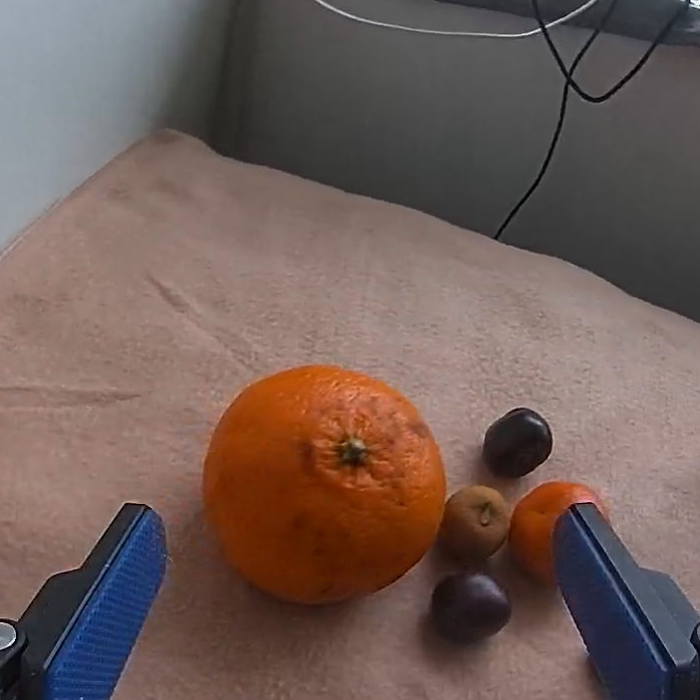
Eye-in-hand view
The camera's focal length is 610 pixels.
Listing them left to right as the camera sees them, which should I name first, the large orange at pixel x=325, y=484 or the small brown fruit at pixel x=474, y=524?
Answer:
The large orange
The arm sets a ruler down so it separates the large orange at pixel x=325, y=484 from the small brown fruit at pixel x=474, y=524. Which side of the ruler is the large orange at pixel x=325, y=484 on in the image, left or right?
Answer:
Left
